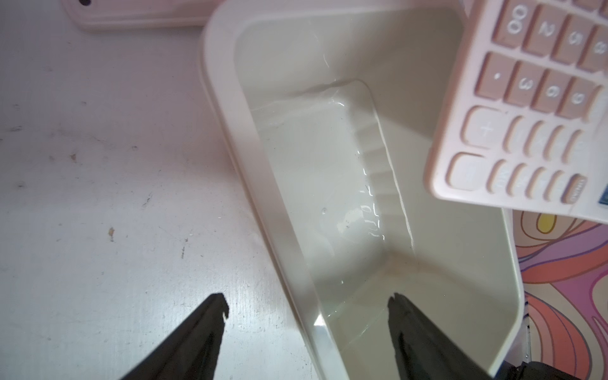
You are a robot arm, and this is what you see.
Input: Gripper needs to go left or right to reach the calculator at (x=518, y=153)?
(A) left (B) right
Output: B
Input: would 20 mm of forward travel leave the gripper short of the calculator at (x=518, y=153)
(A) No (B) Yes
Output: B
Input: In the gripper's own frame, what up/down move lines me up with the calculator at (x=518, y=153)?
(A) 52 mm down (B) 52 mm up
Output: B
